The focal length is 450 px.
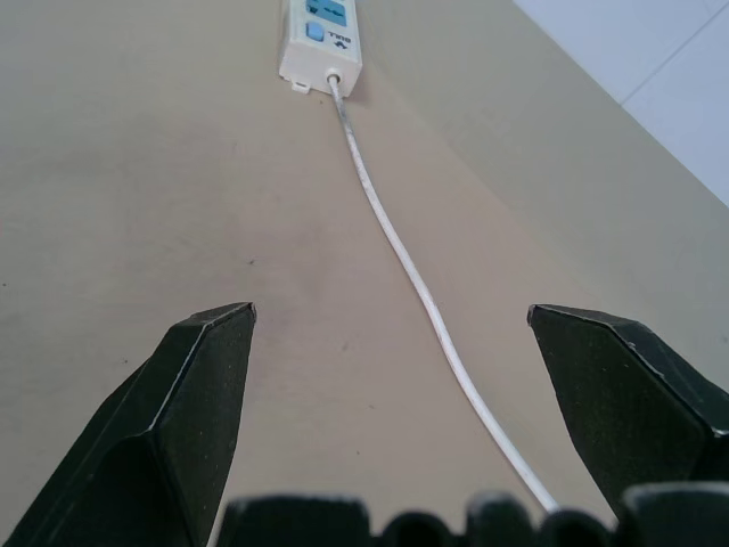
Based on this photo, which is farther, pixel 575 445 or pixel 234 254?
pixel 234 254

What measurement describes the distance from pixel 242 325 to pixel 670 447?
0.259ft

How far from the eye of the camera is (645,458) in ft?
0.22

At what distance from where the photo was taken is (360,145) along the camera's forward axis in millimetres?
343

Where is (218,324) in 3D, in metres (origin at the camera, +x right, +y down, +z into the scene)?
(-0.026, 0.009, 0.083)

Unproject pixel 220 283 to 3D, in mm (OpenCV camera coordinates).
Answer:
(-77, 6, 252)

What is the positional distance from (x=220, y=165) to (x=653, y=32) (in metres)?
0.62

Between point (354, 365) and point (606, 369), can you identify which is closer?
point (606, 369)

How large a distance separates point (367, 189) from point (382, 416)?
15.7cm

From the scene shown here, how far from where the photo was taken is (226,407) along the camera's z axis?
8.3cm

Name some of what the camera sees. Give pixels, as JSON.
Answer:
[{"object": "cord", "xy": [399, 250]}]

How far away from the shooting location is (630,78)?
0.62m

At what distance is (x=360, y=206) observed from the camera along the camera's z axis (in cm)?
33.1

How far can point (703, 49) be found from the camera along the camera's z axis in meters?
0.57

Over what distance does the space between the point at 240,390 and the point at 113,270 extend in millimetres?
170

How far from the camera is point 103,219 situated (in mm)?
240

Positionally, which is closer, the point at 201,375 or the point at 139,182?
the point at 201,375

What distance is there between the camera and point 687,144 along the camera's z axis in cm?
60.7
